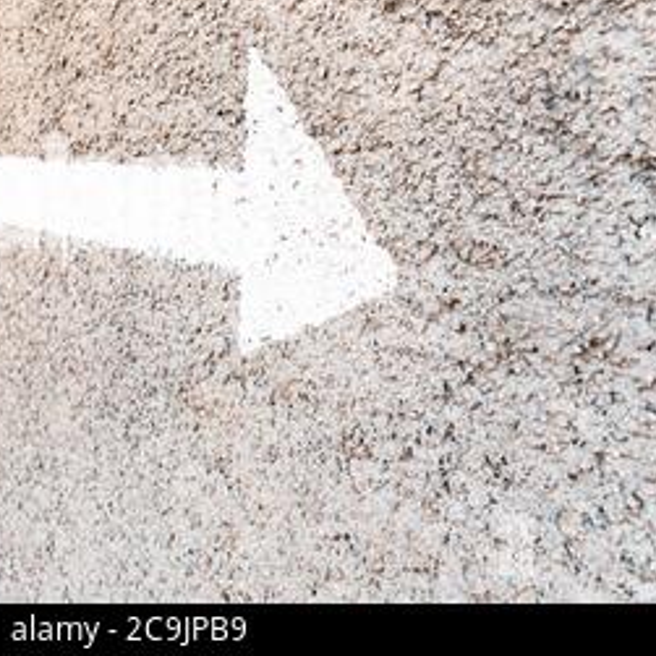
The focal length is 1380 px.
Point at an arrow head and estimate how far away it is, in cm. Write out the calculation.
Pixel: (296, 226)
Opposite edges: (254, 50), (317, 322)
Size in pixels = sqrt((317 - 254)**2 + (322 - 50)**2) = 279 px
Physical size ~ 40.4 cm
Distance from the camera = focal length * physical size / size in pixels = 1380 * 40.4 / 279 = 199.8 cm
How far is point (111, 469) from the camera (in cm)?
247.5
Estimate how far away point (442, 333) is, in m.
1.813
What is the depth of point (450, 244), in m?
1.794
